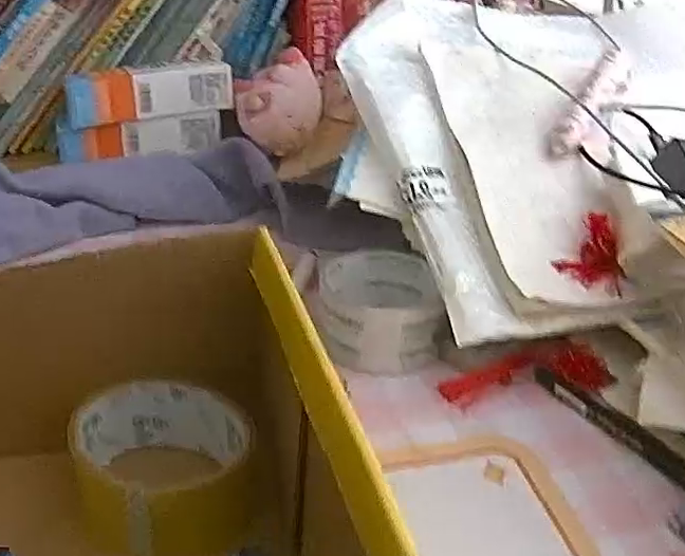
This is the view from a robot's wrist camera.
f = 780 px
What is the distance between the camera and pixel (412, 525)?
roughly 36.1 cm
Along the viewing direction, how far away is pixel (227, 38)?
roughly 71.4 cm
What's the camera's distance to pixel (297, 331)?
roughly 29.5 cm
